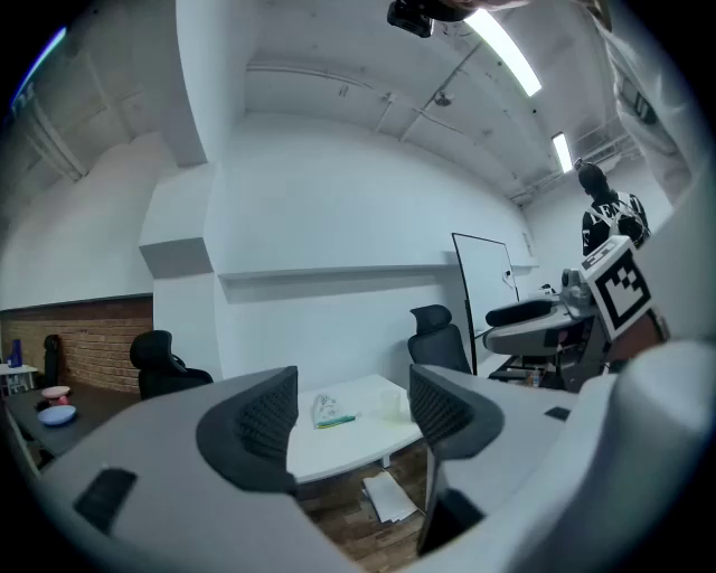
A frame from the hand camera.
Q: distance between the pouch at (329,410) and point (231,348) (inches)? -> 25.1 in.
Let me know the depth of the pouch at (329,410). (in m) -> 0.599 m.
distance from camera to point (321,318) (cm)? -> 103.9 cm.
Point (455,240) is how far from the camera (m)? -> 1.249 m.
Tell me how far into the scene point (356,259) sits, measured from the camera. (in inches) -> 40.8 in.
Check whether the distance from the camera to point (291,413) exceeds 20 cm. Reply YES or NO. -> NO.
